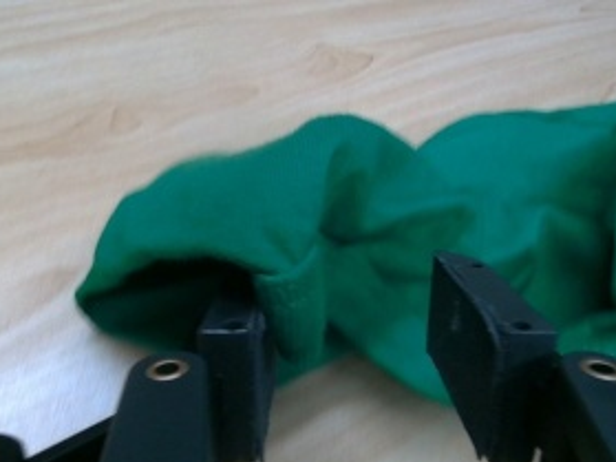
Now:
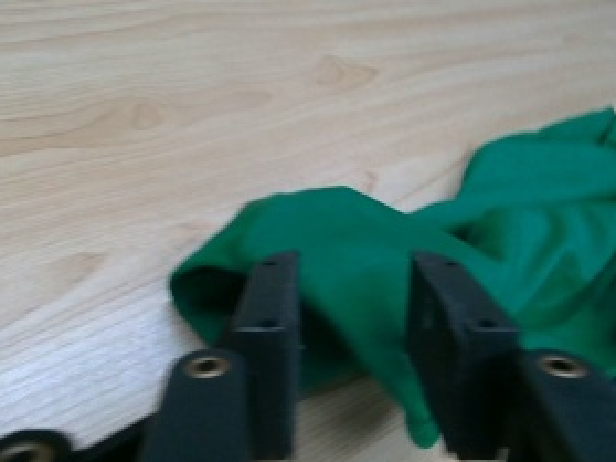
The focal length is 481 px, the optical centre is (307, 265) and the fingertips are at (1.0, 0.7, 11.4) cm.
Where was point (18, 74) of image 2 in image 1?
out of view
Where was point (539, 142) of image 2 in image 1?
[545, 123]
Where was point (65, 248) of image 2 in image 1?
[36, 264]
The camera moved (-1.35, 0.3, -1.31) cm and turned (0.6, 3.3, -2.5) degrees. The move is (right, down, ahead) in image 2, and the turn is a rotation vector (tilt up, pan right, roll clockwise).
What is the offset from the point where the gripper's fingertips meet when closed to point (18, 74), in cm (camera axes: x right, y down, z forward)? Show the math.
Same point in image 1: out of view, so can't triangulate
Estimated depth ≈ 19.0 cm
Right of the camera ≈ -11.5 cm
Down from the camera ≈ -7.7 cm
Offset = (right, down, depth) − fingertips = (-11.5, -7.7, 19.0) − (1.0, 0.7, 11.4) = (-12.5, -8.4, 7.6) cm
If I closed now, would that point be between the fingertips? no
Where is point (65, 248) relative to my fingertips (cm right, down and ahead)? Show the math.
Same point in image 1: (36, 264)
Lens distortion: small
Corrected for the turn = (36, 264) rotated by (-0.6, -3.3, 2.5) degrees = (-2, 256)
Shift in x = -2 − 65 = -67 px
Pixels from centre = -2 − 307 = -309 px
Depth = (focal length × move right − pixels from centre × move ahead) ÷ shift = (481 × (-1.35) − (-309) × (-1.31)) ÷ (-67) = (-649.35 − 404.79) ÷ (-67) = -1054.14 ÷ (-67) = 15.7 cm
Right of the camera = (x − centre x) × depth ÷ focal length = (65 − 307) × 15.7 ÷ 481 = -7.9 cm
Down from the camera = (y − centre y) × depth ÷ focal length = (248 − 265) × 15.7 ÷ 481 = -0.6 cm
Offset = (right, down, depth) − fingertips = (-7.9, -0.6, 15.7) − (1.0, 0.7, 11.4) = (-8.9, -1.3, 4.3) cm
If I closed now, would that point be between the fingertips? no
